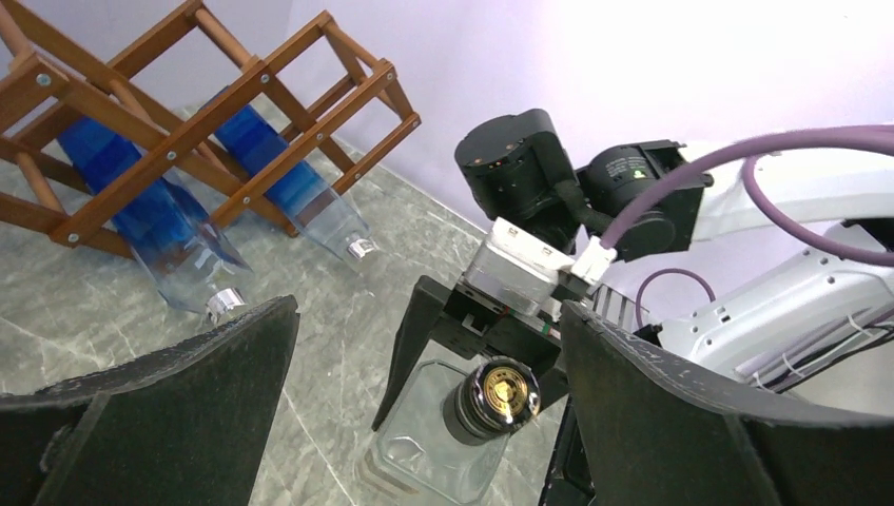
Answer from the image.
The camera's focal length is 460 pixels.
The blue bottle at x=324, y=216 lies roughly 38 cm from the fingertips.
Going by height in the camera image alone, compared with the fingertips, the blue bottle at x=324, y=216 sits higher.
